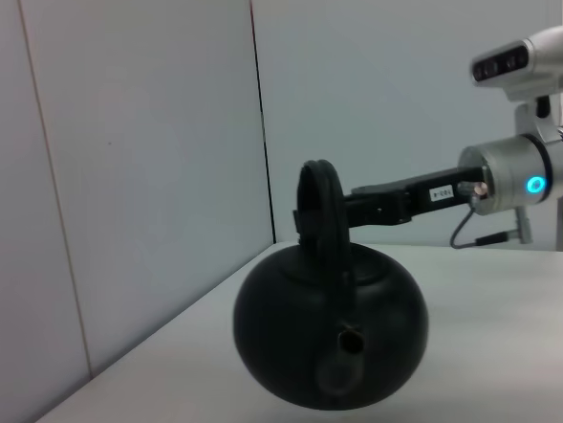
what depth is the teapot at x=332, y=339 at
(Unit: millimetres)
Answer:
approximately 338 mm
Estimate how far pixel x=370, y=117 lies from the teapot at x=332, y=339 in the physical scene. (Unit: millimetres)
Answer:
approximately 522 mm
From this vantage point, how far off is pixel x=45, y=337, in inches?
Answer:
approximately 20.3 in
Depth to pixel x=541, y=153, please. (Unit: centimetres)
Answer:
approximately 43.5 cm
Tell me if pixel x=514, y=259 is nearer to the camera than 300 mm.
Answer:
no
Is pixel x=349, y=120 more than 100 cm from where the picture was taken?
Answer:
no
